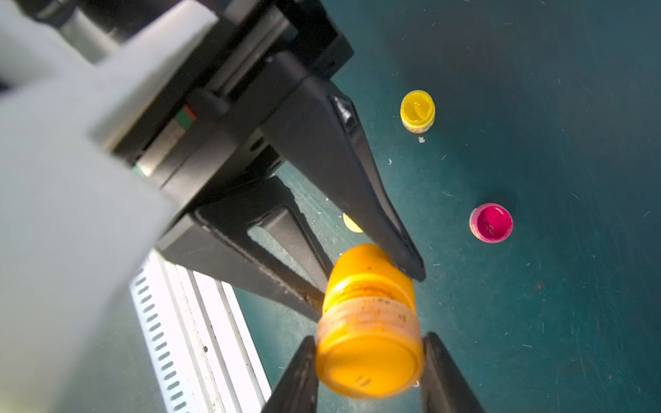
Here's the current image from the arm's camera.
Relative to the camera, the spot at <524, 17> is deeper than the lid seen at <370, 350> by 18 cm.
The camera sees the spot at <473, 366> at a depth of 27 cm.
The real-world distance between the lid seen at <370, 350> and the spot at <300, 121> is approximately 7 cm.
